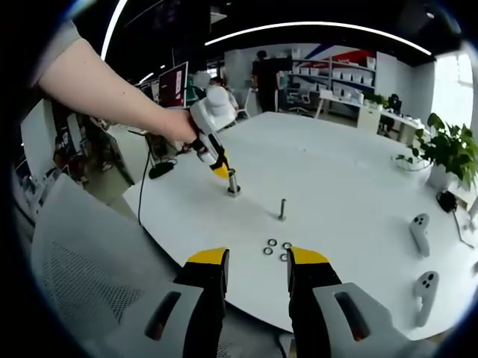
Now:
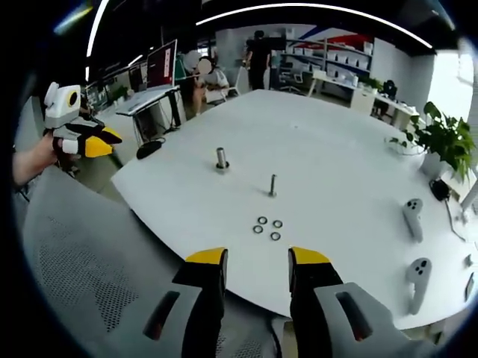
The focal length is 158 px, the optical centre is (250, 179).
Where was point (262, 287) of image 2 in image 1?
[270, 305]
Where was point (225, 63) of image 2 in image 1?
[235, 84]
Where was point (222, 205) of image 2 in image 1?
[233, 227]
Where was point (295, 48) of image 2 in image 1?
[301, 68]
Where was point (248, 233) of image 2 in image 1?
[258, 254]
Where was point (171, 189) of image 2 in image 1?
[183, 210]
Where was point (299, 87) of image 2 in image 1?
[307, 108]
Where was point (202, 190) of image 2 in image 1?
[213, 212]
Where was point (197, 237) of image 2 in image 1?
hidden
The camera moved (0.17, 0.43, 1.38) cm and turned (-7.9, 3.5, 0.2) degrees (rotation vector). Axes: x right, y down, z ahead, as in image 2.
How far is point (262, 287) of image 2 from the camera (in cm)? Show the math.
Match in image 1: (270, 305)
Lens distortion: too large to triangulate
Estimated depth ≈ 20.1 cm
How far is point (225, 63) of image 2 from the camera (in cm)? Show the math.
Match in image 1: (235, 84)
Lens distortion: too large to triangulate
Estimated depth ≈ 395.0 cm
